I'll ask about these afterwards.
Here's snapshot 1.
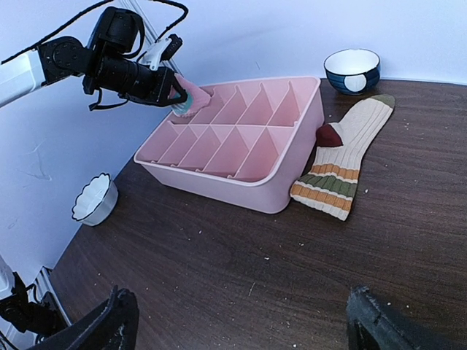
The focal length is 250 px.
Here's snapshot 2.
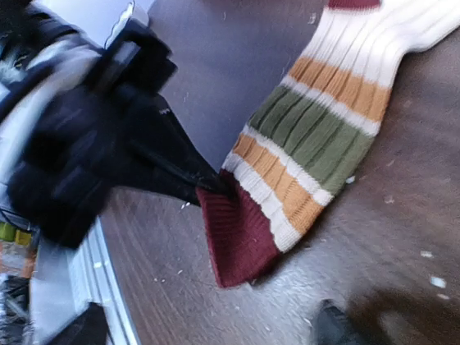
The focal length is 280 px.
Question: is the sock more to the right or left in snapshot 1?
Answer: Right

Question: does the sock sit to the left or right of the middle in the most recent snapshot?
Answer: Right

